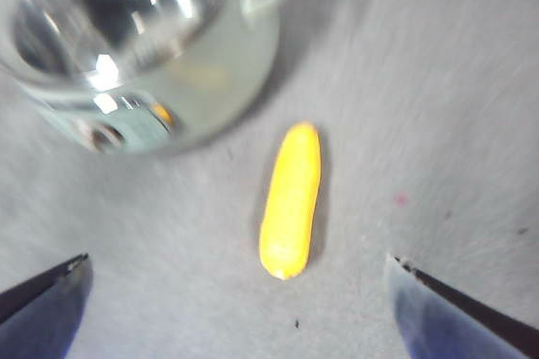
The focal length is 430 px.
Input: my fingertips and the yellow corn seen at (285,236): how far apart? Roughly is fine.
Output: 21 cm
Input: how far to the lid seen at (91,21) from the fingertips
Roughly is fine.
Output: 40 cm
